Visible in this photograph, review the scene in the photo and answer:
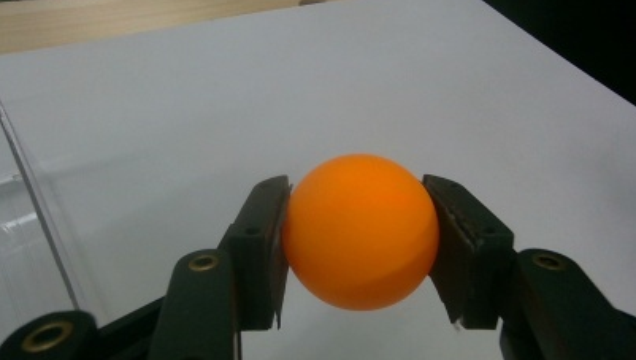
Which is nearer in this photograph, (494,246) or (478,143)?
(494,246)

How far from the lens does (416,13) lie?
0.429m

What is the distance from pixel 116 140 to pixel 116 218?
0.193 feet

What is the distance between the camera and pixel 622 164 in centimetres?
34.5

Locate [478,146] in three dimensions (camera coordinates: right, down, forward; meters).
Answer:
(0.144, -0.030, 0.307)

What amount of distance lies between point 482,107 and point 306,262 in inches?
12.91

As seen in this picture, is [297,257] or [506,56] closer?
[297,257]

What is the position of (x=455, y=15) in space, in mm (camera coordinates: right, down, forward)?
(183, -219, 453)

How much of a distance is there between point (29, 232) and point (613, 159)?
0.486 metres

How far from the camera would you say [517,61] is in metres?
0.420

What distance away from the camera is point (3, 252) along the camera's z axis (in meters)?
0.174

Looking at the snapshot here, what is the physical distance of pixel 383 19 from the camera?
0.401 meters

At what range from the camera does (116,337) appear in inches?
2.44

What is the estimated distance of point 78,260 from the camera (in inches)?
7.06

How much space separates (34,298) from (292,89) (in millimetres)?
219

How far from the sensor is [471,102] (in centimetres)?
34.5

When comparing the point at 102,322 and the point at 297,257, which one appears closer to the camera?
the point at 297,257

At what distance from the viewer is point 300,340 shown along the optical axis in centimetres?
18.1

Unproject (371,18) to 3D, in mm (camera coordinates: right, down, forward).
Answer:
(62, -187, 396)

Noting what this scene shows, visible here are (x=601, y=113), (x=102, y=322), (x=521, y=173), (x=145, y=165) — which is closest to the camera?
(x=102, y=322)

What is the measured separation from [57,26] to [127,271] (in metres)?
0.255

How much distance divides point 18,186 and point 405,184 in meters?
0.222

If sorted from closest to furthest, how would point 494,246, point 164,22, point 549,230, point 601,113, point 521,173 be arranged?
point 494,246 → point 549,230 → point 521,173 → point 164,22 → point 601,113
